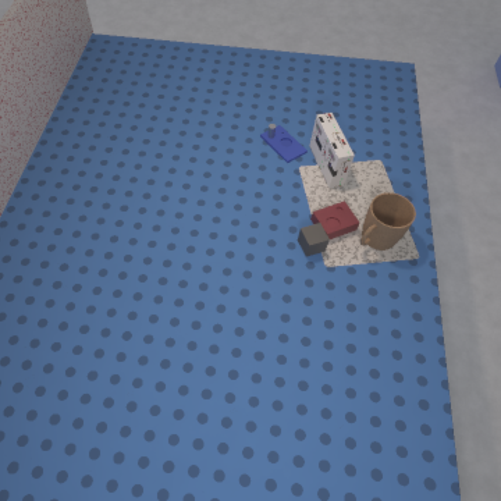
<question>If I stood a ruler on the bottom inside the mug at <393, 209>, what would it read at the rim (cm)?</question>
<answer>9.7 centimetres</answer>
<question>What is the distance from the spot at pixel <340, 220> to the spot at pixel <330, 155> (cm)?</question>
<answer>16.1 centimetres</answer>
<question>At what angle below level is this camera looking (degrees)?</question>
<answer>58 deg</answer>
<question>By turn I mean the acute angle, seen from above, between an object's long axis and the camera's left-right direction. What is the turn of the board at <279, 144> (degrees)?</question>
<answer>54 deg</answer>
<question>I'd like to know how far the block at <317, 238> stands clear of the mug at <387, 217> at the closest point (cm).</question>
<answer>6.6 centimetres</answer>
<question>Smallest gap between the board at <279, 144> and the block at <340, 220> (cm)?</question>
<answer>17.8 centimetres</answer>
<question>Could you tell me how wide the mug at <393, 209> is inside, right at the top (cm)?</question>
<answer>8.7 centimetres</answer>
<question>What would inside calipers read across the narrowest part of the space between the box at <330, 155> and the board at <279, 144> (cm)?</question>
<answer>1.3 centimetres</answer>
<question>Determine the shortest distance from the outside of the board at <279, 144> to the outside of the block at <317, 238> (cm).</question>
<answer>22.5 centimetres</answer>
